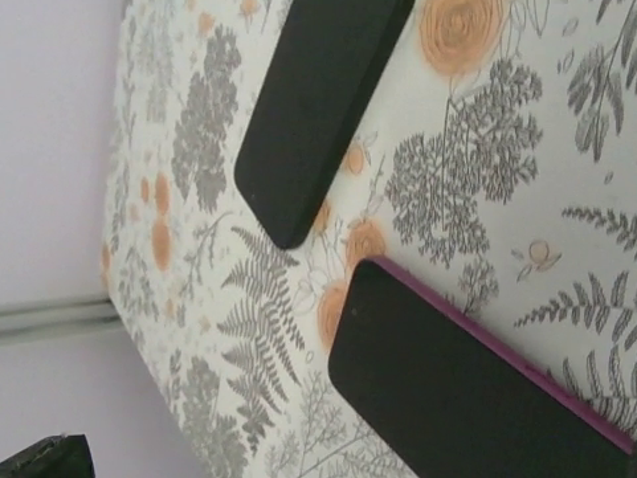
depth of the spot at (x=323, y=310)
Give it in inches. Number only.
11.6

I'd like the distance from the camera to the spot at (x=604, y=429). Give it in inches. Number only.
6.6

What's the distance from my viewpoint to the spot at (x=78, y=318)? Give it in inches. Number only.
24.8

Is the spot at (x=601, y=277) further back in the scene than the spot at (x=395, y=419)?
no

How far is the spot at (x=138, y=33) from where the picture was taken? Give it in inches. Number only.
19.2

